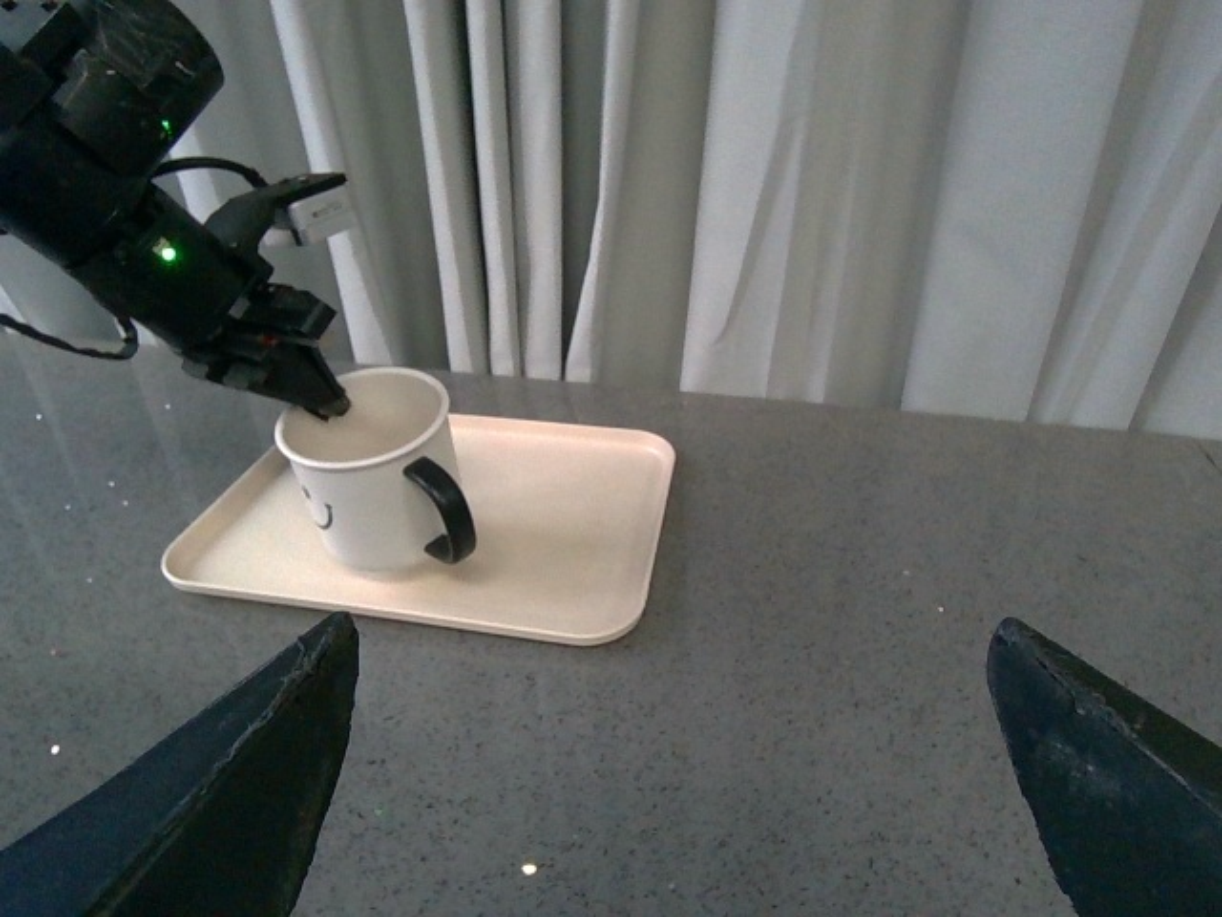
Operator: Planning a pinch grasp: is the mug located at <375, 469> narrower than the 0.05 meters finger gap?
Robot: nope
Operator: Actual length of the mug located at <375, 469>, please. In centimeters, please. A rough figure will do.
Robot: Best guess, 12 centimeters.
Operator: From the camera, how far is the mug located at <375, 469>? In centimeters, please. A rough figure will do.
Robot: Depth: 41 centimeters.
